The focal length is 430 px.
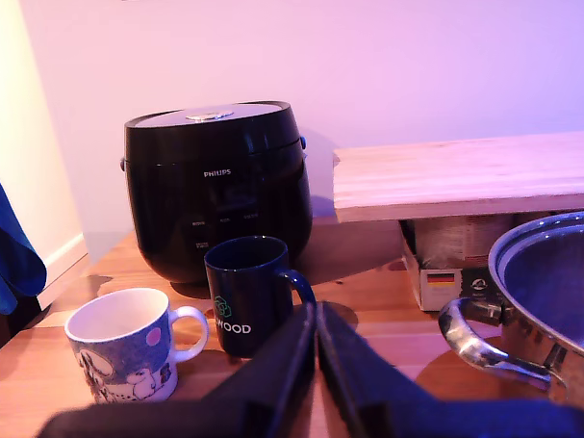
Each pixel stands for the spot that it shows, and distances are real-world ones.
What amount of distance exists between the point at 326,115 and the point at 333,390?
0.67 metres

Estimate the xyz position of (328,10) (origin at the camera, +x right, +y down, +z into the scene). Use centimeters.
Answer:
(5.7, -32.3, 67.8)

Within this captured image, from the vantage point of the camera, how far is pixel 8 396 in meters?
0.40

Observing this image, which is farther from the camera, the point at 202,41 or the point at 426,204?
the point at 202,41

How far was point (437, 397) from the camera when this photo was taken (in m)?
0.34

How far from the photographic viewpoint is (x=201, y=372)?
1.274 feet

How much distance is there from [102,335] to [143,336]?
0.06 meters

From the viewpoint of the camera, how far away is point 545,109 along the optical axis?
26.93 inches

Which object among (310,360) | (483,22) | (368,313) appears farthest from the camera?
(483,22)

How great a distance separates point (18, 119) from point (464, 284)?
0.72 meters

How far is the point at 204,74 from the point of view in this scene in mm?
730

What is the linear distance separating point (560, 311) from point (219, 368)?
0.28 metres

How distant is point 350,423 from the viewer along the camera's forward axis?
8.2 centimetres

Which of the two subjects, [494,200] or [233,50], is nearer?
[494,200]

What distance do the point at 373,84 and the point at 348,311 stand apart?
0.40m

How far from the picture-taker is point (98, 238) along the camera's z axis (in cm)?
84.8

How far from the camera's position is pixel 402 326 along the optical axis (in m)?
0.44

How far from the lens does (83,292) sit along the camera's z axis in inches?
22.88

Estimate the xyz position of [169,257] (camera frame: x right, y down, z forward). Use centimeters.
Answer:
(-13.7, 4.3, 49.4)

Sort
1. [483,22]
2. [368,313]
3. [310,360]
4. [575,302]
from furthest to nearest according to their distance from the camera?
[483,22]
[368,313]
[575,302]
[310,360]

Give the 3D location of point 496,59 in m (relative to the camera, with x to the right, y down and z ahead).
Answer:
(0.317, -0.247, 0.671)

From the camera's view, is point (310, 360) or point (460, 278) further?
point (460, 278)

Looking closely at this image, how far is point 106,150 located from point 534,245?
707 millimetres
